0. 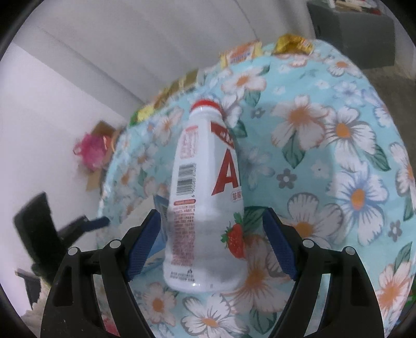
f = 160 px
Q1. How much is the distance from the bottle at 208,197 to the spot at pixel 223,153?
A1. 38 millimeters

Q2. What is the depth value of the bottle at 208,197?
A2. 105 millimeters

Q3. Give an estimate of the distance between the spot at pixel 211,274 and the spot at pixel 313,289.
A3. 62 millimeters

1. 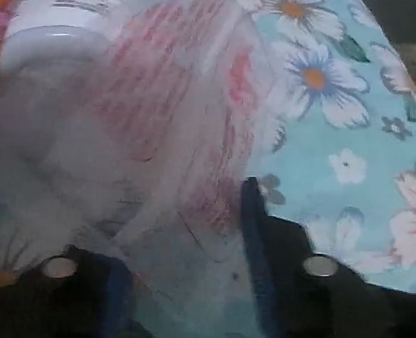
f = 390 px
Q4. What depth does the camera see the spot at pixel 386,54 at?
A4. 237 millimeters

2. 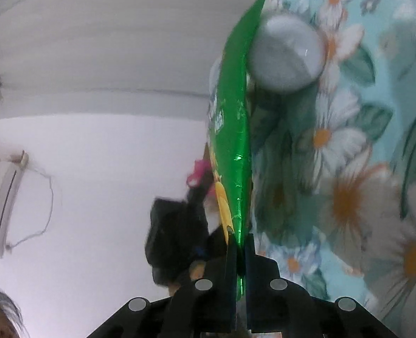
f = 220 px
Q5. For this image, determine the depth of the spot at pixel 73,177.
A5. 1180 millimeters

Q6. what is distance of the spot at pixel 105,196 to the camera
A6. 1209 millimeters

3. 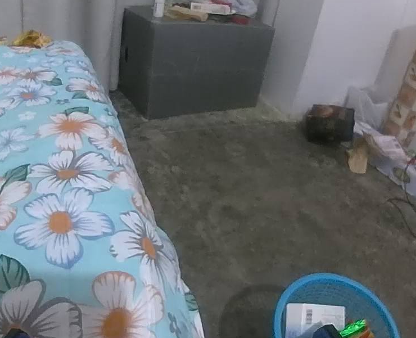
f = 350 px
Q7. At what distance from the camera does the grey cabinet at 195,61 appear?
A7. 1285 millimeters

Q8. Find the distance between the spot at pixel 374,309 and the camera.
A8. 551 millimeters

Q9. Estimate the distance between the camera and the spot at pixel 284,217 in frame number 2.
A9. 178 millimeters

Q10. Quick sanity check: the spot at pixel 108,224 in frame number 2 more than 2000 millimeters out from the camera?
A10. no

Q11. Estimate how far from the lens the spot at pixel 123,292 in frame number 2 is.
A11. 1068 millimeters

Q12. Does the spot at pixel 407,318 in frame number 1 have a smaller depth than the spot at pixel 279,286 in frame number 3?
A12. yes

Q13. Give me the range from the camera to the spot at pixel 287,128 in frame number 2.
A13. 183 millimeters

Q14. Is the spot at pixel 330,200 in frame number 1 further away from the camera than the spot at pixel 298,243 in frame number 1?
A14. yes

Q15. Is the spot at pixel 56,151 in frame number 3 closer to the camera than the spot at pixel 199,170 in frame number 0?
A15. no

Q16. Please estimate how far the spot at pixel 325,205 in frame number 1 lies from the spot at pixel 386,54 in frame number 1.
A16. 135 millimeters

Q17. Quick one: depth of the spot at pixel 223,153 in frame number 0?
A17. 124 millimeters

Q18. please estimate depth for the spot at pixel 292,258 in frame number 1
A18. 89 millimeters

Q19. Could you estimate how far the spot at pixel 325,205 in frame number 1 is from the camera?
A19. 165 millimeters

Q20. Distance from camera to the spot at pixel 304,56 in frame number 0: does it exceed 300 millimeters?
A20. no

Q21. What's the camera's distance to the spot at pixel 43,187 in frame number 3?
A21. 237 millimeters

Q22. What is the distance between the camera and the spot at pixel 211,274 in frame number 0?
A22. 84 millimeters

